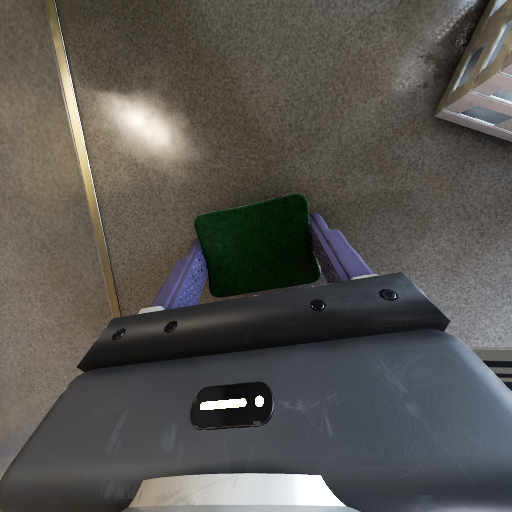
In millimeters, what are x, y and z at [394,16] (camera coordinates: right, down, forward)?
(107, -184, 143)

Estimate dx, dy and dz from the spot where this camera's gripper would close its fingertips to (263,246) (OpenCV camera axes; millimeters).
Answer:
(5, 9, -14)

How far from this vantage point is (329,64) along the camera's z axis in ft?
0.501

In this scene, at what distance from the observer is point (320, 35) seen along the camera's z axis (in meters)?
0.150

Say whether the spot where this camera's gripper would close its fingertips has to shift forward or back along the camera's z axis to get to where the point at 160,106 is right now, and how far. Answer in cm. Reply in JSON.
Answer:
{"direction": "forward", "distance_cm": 1.9}

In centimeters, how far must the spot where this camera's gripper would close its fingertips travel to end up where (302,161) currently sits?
8.3

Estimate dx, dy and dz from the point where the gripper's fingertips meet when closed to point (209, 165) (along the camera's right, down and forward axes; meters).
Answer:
(-0.045, -0.070, 0.025)

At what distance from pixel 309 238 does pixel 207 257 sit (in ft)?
0.246

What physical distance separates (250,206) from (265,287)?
0.062 metres

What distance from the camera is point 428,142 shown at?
0.156 meters

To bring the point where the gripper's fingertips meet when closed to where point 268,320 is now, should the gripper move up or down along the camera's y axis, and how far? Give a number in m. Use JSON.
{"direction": "down", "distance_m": 0.036}

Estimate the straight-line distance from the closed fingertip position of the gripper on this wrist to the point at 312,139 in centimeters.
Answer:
10.1

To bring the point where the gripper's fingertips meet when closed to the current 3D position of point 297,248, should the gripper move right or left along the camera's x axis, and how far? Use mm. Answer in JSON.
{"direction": "right", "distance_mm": 29}

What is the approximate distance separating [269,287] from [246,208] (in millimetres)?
62

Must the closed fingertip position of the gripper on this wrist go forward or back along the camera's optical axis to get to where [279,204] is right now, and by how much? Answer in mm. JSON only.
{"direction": "back", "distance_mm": 23}

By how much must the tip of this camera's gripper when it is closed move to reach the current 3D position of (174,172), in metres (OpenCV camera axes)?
(-0.080, -0.066, 0.029)

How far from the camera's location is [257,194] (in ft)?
0.582

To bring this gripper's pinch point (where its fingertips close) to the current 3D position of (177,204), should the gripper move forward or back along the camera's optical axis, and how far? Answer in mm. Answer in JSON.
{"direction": "forward", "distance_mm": 35}

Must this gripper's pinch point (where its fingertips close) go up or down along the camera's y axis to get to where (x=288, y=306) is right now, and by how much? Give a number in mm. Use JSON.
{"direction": "down", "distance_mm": 32}

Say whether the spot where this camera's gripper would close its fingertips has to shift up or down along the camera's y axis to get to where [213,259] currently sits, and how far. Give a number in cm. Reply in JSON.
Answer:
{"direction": "down", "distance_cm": 1.8}
